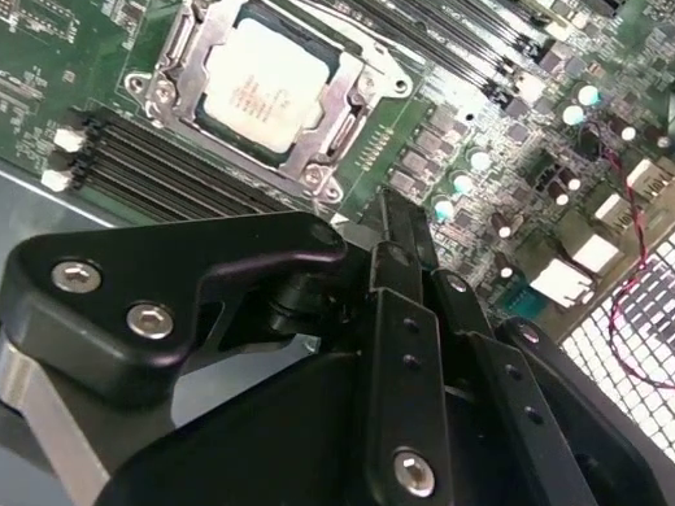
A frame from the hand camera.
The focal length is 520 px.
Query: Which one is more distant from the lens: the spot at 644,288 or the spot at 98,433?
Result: spot at 644,288
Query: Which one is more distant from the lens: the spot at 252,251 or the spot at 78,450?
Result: spot at 252,251
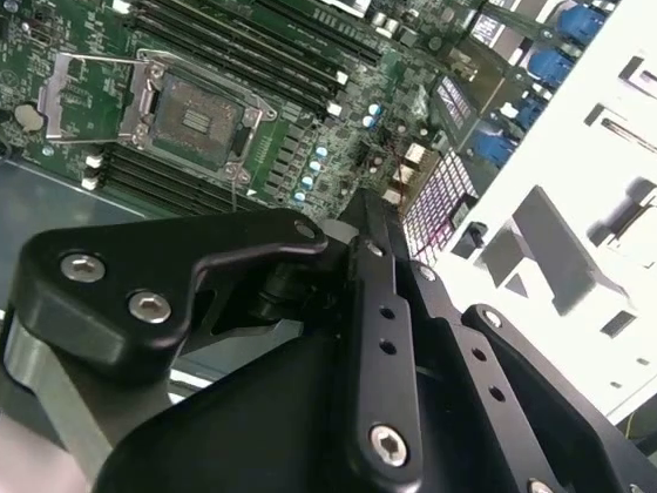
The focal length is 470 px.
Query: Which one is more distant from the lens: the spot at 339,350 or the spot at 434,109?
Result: spot at 434,109
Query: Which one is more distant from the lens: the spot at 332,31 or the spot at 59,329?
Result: spot at 332,31
